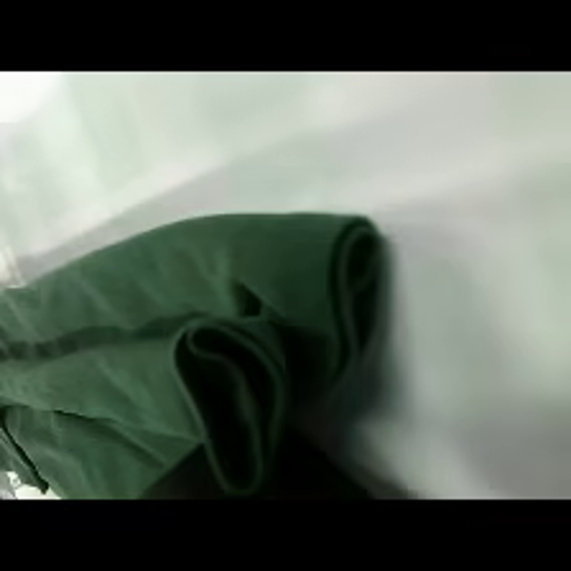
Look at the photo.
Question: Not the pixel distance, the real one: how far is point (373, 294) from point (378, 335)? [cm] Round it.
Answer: around 1 cm

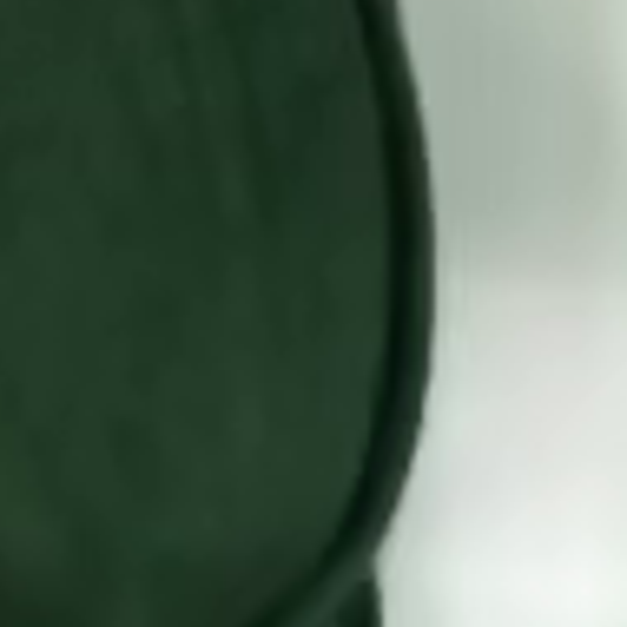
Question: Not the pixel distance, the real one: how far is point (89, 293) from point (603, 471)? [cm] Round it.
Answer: around 7 cm

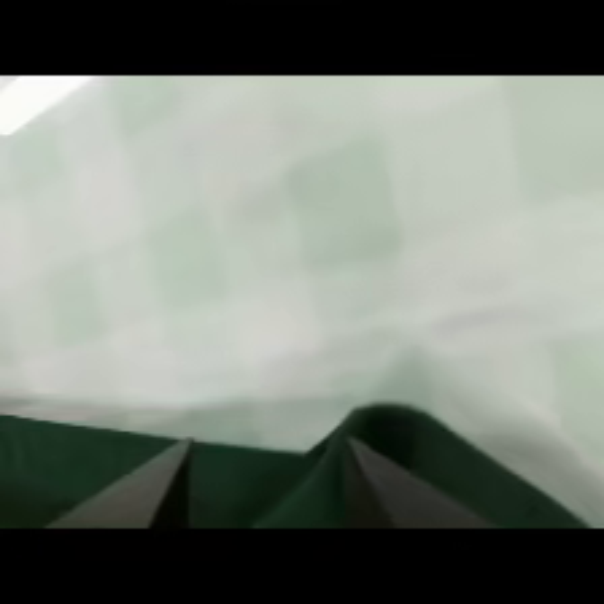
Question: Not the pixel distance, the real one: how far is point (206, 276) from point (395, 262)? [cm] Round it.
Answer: around 9 cm

